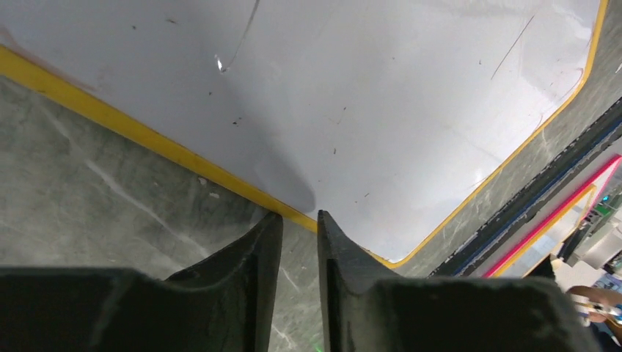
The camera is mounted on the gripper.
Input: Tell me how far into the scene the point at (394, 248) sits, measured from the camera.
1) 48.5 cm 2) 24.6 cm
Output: 2
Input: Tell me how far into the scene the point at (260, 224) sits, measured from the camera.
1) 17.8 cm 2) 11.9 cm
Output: 2
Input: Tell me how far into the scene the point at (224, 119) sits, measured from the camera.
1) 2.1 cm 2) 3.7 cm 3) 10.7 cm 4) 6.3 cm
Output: 3
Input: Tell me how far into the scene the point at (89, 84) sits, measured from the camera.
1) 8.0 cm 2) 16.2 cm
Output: 1
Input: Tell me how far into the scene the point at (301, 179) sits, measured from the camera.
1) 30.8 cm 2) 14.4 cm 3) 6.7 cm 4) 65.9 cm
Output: 2
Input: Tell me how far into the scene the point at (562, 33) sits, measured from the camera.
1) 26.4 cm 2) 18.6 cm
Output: 2
